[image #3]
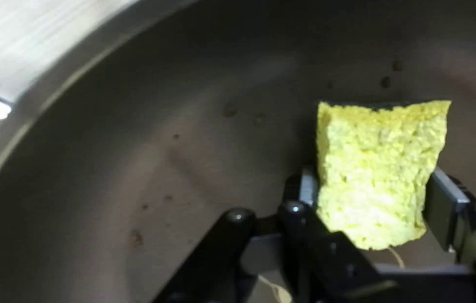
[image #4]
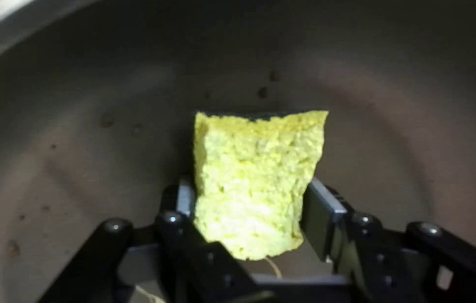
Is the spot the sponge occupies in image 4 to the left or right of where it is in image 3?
Left
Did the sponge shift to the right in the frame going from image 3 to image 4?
No
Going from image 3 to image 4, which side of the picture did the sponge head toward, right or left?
Left
